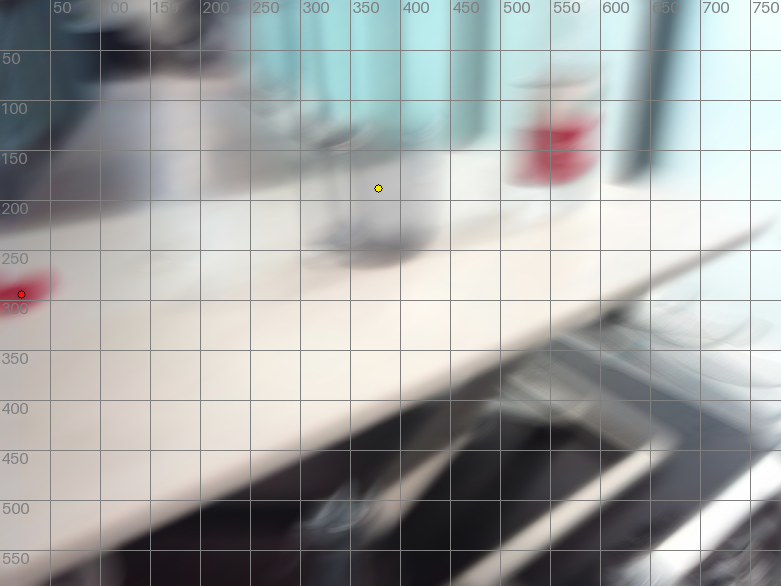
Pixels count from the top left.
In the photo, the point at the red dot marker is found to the left of the gripper.
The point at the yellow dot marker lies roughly 36 cm from the fingertips.
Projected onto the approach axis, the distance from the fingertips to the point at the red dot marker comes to 29 cm.
